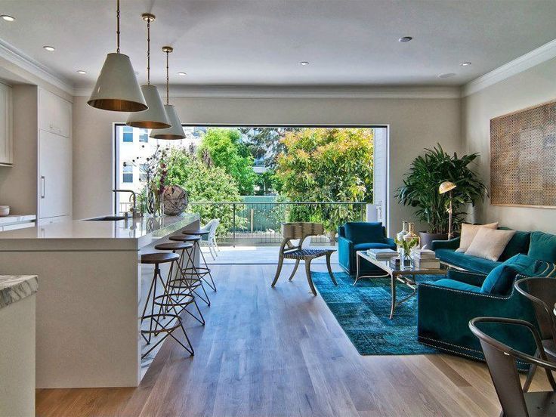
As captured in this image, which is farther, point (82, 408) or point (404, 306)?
point (404, 306)

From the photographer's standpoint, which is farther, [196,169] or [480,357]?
[196,169]

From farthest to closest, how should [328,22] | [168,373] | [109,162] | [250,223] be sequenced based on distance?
[250,223]
[109,162]
[328,22]
[168,373]

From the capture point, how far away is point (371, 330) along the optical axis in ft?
11.0

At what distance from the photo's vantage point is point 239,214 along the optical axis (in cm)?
827

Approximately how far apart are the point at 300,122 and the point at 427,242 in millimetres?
2698

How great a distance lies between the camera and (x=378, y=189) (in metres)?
7.52

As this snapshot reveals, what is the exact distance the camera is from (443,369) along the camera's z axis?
103 inches

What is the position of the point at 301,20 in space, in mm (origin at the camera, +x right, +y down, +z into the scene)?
(230, -1812, 3732)

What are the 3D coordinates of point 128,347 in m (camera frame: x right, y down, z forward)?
(-0.92, 0.86, 2.38)

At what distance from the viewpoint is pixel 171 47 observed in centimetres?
441

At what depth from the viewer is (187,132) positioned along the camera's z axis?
10.5 m

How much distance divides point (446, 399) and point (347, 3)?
10.3 feet

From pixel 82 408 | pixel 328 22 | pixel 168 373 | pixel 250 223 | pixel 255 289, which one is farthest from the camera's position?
pixel 250 223

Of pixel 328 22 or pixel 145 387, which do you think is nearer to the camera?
pixel 145 387

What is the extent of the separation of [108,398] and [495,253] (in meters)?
4.16

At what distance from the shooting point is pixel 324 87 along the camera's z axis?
6.12 m

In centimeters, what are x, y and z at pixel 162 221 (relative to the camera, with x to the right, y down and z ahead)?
(-108, 12, 362)

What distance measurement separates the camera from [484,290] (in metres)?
2.65

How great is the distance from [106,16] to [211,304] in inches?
118

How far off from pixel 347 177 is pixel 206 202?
12.7ft

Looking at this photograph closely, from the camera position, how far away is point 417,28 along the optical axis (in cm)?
390

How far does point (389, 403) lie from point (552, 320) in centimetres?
94
